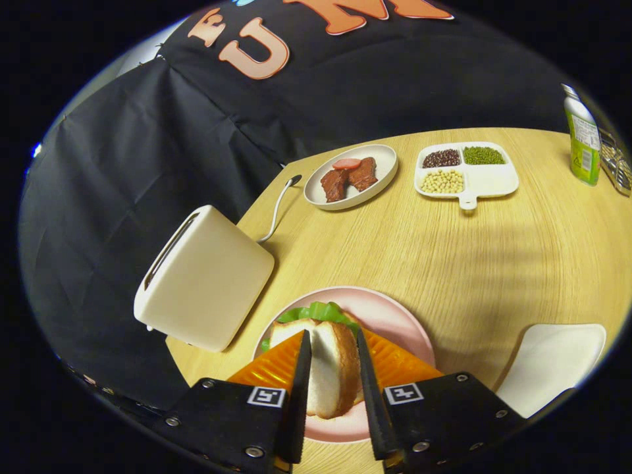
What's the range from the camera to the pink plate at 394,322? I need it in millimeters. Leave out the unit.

174

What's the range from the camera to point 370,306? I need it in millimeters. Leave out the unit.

200

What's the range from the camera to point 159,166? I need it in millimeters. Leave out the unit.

717

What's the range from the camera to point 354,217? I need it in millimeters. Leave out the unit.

348

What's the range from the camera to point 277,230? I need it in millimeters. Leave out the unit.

462

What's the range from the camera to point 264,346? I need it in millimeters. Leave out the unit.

211

